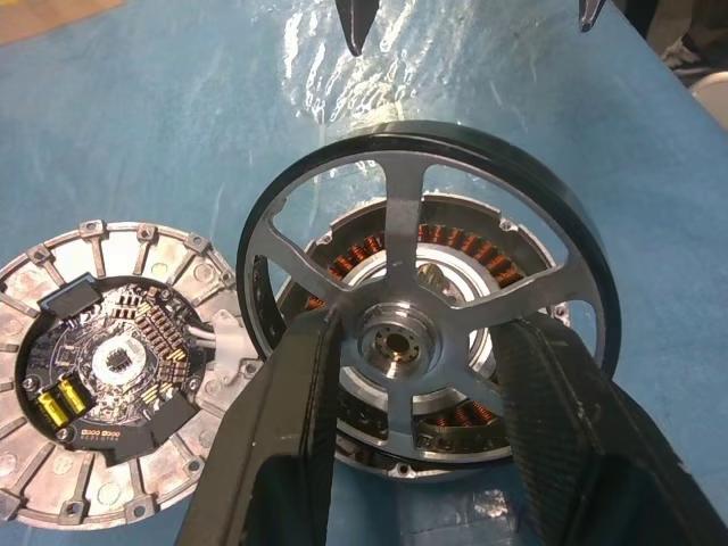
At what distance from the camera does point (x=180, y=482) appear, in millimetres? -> 129 mm
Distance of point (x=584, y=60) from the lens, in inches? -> 9 in
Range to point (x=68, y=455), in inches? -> 5 in
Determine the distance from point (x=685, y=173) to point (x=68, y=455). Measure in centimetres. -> 25 cm
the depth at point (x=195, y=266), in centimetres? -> 15 cm
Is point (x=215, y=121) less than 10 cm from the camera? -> nope
